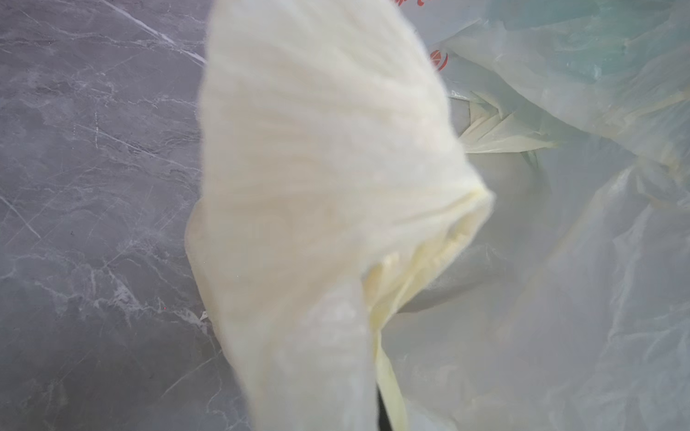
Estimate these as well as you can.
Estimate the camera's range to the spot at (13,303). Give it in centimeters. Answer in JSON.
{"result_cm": 25.9}
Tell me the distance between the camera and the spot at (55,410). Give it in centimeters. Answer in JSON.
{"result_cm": 23.7}
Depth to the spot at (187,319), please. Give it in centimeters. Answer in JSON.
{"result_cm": 26.1}
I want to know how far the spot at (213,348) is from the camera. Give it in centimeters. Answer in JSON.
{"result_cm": 25.4}
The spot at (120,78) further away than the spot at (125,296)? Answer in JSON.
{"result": true}
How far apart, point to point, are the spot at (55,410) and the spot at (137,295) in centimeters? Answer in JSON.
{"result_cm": 8.3}
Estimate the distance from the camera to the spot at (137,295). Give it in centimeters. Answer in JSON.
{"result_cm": 26.5}
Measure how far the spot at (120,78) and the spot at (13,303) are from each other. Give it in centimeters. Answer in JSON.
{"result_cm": 21.8}
